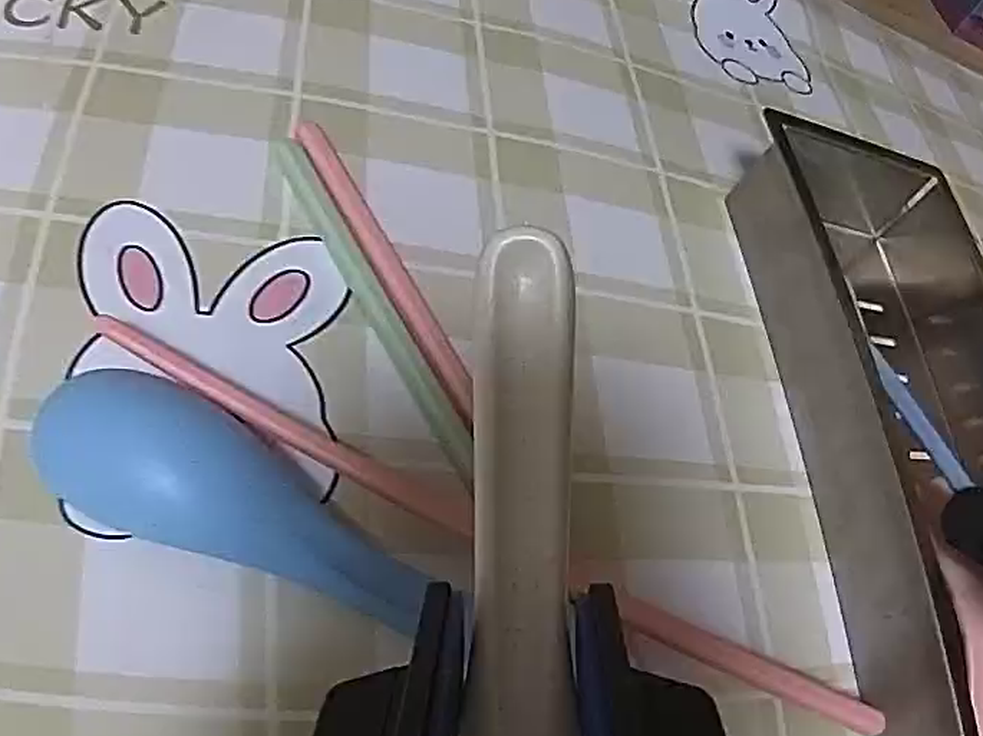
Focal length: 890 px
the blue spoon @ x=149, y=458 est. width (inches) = 1
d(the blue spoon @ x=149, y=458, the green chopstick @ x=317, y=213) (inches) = 4
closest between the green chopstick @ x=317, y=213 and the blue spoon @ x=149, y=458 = blue spoon
